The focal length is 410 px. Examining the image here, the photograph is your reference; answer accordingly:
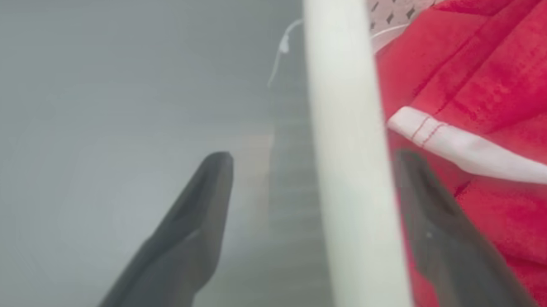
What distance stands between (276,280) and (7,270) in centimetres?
14.4

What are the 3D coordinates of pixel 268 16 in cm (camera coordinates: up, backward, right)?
(8.2, -23.9, -0.2)

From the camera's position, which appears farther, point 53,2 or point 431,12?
point 53,2

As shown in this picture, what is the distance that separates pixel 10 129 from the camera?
0.239 metres

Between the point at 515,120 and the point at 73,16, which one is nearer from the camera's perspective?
the point at 515,120

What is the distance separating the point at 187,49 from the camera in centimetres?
24.1

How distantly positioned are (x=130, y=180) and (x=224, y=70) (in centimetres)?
8.0

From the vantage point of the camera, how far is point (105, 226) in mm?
234

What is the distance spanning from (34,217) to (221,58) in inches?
5.26

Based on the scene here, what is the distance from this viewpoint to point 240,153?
0.236 m

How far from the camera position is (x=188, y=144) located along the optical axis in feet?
0.776

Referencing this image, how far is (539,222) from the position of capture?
148mm

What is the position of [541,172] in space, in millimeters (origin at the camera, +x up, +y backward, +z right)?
(-7, -128, 91)

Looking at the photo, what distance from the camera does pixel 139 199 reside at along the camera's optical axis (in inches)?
9.24

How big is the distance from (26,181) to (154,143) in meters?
0.071

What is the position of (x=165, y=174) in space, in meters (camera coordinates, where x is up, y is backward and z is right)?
(-0.011, -0.235, -0.059)

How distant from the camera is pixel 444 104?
155mm

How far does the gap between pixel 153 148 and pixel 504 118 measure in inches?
7.09

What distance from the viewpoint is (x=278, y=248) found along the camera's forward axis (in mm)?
232

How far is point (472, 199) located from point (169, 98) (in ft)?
0.553

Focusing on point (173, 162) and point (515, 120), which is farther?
point (173, 162)
